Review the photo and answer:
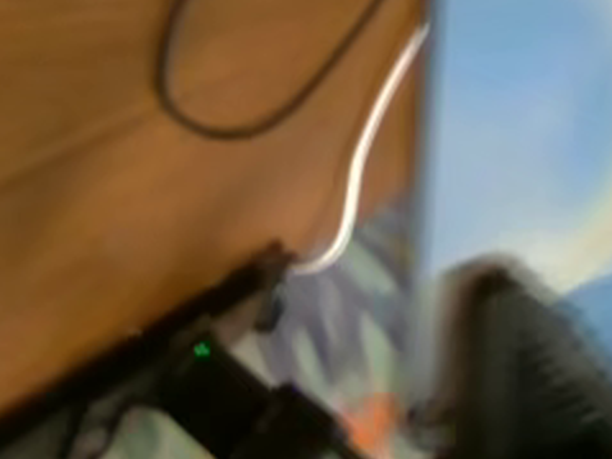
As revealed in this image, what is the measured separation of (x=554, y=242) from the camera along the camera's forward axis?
0.223 metres

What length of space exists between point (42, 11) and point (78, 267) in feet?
0.579

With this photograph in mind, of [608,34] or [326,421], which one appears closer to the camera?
[608,34]

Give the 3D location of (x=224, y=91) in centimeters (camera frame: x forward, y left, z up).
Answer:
(43.9, 4.4, 7.3)

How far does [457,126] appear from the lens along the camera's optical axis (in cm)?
21.1

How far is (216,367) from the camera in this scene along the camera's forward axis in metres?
0.546

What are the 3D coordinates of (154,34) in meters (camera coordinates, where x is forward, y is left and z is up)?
(0.354, 0.065, 0.084)

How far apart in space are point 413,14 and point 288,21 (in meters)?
0.184

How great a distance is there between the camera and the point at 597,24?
20.3 centimetres

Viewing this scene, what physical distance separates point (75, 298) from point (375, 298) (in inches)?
29.22

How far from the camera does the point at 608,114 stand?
8.29 inches

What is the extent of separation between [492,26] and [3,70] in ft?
0.580

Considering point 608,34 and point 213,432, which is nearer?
point 608,34

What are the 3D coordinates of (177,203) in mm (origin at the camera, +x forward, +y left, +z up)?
(484, 75, 15)

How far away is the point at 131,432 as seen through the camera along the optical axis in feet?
1.835

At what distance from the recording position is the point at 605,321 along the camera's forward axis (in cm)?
23.3

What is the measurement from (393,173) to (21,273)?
1.756 feet

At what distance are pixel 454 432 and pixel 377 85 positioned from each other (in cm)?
44.8

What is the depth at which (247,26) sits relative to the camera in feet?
1.366

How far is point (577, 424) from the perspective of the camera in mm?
231
